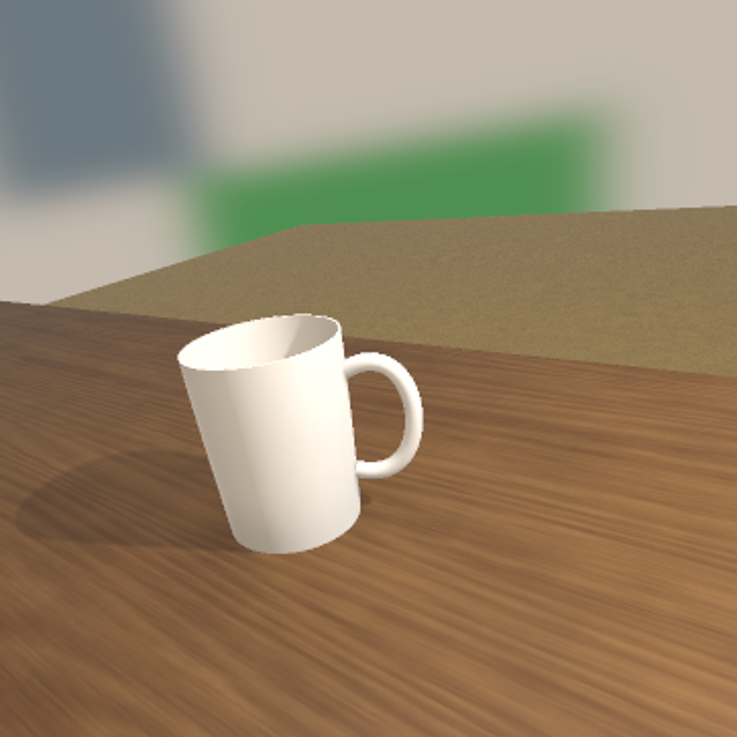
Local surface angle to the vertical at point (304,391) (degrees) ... 2
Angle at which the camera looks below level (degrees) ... 20
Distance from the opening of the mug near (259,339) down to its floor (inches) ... 4.2
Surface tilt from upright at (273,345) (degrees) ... 2
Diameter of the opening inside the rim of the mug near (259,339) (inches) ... 3.5
